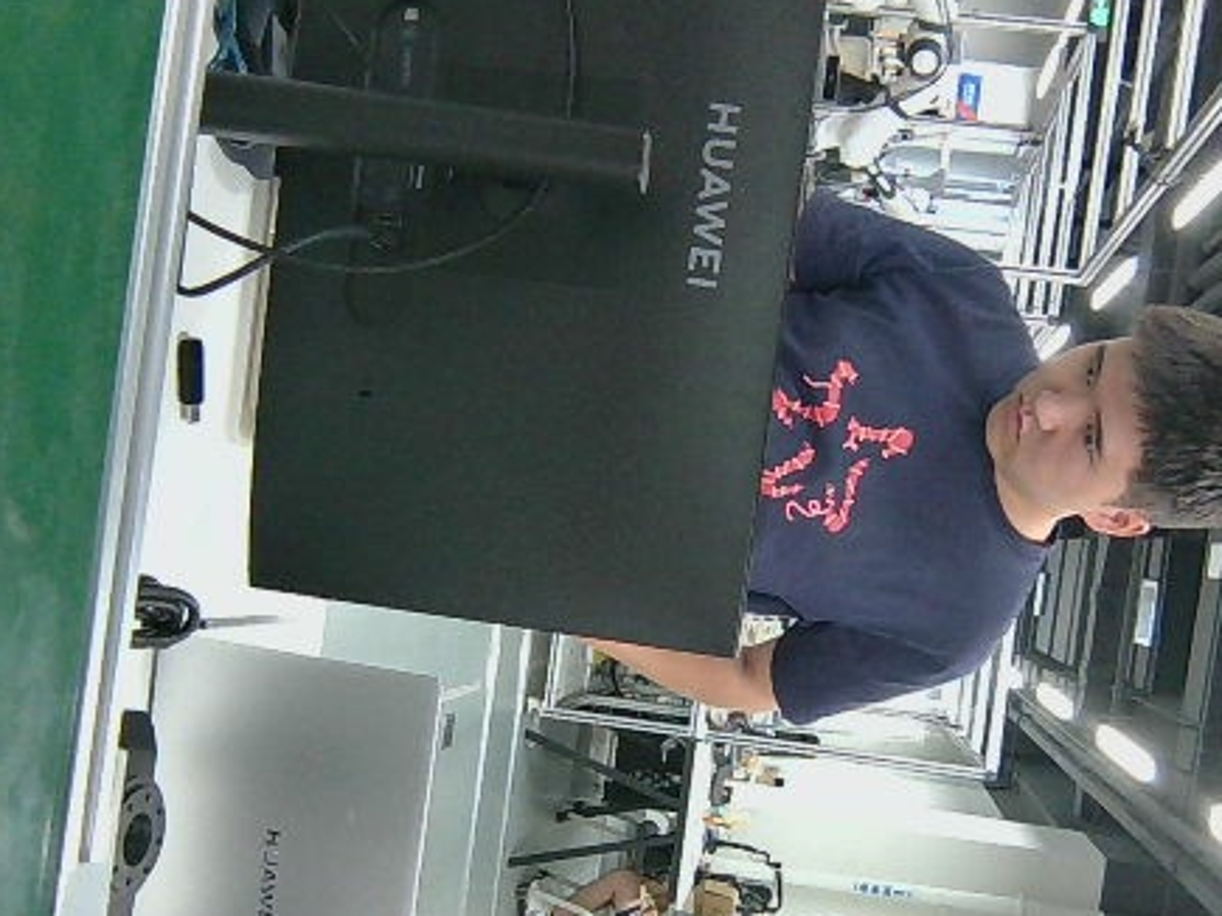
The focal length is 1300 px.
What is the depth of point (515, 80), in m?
0.753
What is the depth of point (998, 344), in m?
1.055
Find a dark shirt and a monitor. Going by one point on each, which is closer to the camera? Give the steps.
Dark shirt: at (911, 476), depth ≈ 106.1 cm
Monitor: at (532, 307), depth ≈ 75.6 cm
Comparison: 75.6 < 106.1
Closer: monitor
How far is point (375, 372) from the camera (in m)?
0.770
